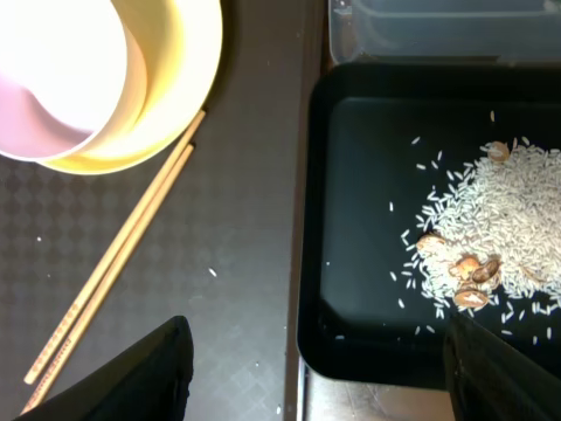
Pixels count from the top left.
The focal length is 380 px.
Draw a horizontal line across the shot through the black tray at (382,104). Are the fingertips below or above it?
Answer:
The fingertips appear below the black tray at (382,104) in the shot.
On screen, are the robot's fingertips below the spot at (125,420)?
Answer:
No.
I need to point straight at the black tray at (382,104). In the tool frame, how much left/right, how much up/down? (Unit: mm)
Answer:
The gripper should go 47 mm right and 29 mm up.
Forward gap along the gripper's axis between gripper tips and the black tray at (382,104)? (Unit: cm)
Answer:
Roughly 19.1 cm.
